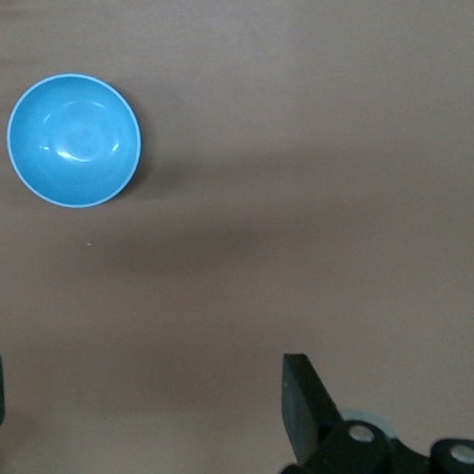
**Question:** To hold on to the blue bowl located at [72, 140] for as long as possible while panning, which way should the camera go, left or right?
**Answer:** left

**Question:** For someone standing in front of the camera and facing it, is the blue bowl located at [72, 140] to their right or left?
**Answer:** right

